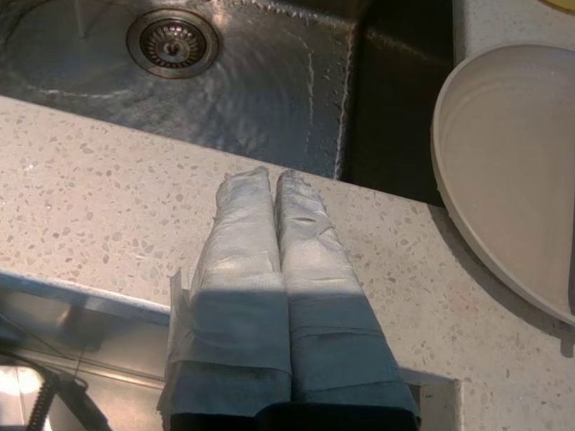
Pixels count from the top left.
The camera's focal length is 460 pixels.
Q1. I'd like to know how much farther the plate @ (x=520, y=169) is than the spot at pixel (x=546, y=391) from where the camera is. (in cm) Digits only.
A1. 5.7

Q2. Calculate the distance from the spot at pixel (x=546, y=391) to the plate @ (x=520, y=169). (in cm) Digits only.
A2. 13.3

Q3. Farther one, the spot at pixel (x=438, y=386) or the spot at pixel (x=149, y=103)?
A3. spot at pixel (x=149, y=103)

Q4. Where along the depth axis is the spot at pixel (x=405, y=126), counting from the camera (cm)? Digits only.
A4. 41.7

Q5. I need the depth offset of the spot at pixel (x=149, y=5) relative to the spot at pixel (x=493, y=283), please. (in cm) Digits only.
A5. 31.5

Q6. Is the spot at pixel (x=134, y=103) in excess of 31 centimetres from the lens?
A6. yes

